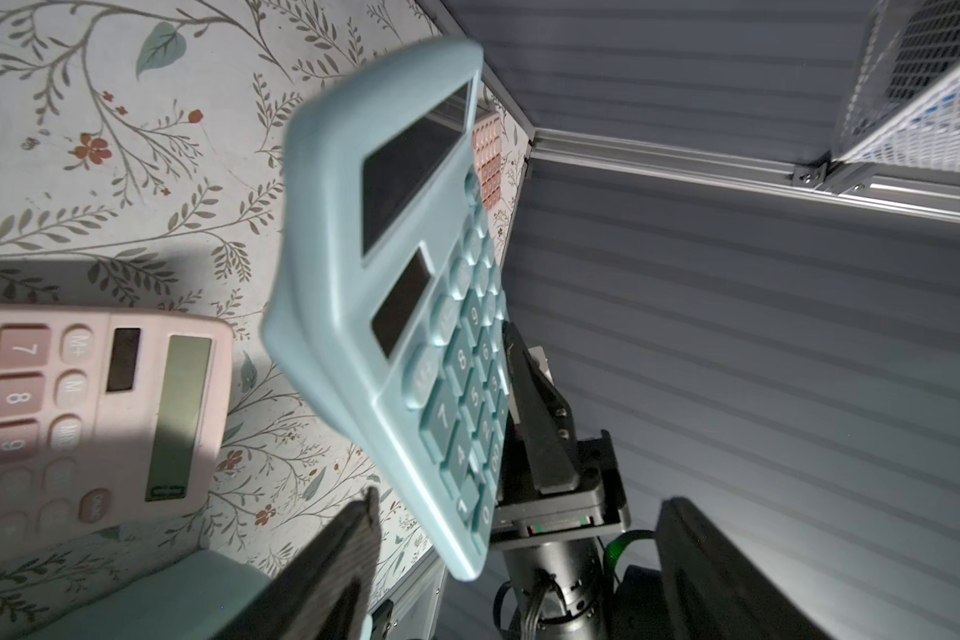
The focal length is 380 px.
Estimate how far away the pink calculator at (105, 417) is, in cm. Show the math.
Physical size ≈ 11.6 cm
Opposite edges: (105, 308), (105, 527)
Size in the image = 527 - 308 = 219 px
Depth = focal length · physical size / size in the image = 380 · 11.6 / 219 = 20.1 cm
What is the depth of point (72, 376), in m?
0.181
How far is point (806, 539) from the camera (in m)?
0.557
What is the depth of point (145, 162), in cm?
20.4
